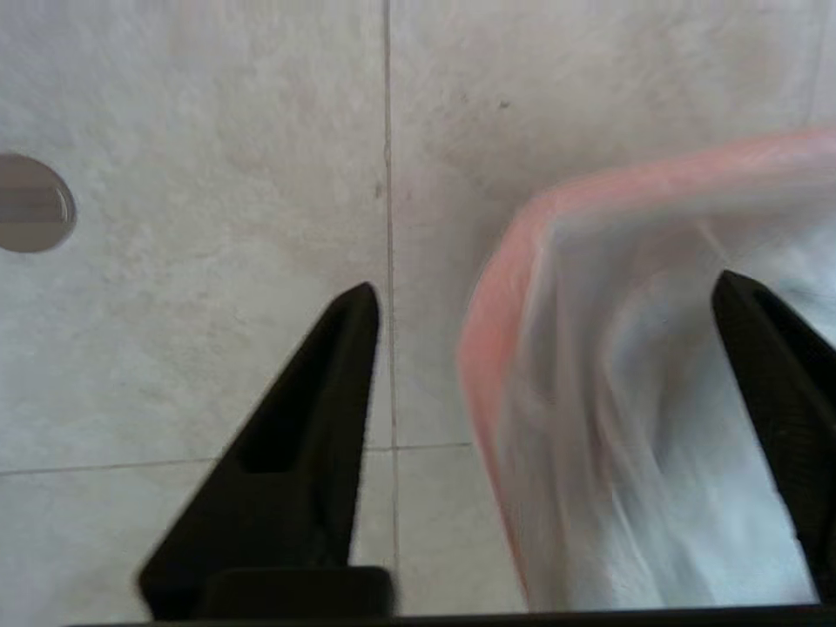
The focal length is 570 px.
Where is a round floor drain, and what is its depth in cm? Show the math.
Position in the image: (18, 205)
Opposite edges: (18, 155), (18, 252)
Size in the image = 252 − 155 = 97 px
Physical size ≈ 6.0 cm
Depth = focal length × physical size / size in the image = 570 × 6.0 / 97 = 35.3 cm
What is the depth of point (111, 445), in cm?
40.1
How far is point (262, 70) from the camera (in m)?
0.357
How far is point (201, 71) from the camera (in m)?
0.351
